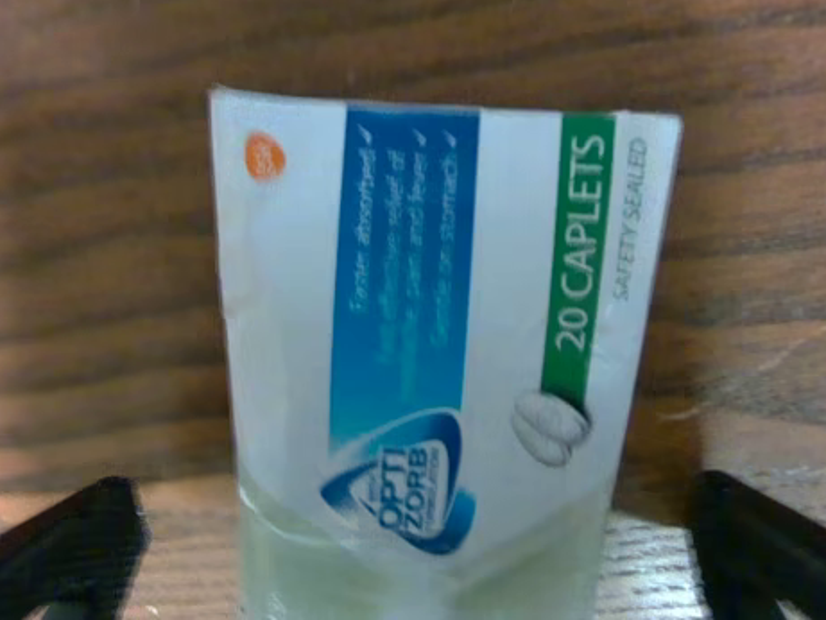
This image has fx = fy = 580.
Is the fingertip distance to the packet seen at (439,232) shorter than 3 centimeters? nope
